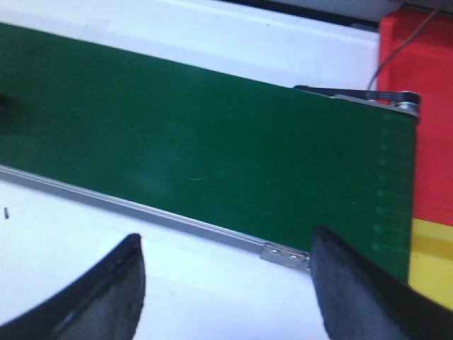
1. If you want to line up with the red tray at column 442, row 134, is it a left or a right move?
Pretty sure it's right.
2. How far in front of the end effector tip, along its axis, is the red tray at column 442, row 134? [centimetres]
Roughly 28.4 cm.
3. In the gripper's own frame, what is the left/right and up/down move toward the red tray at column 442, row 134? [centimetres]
Go 24.0 cm right and 3.9 cm down.
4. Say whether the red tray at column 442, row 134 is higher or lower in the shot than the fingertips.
In the shot, the red tray at column 442, row 134 appears higher than the fingertips.
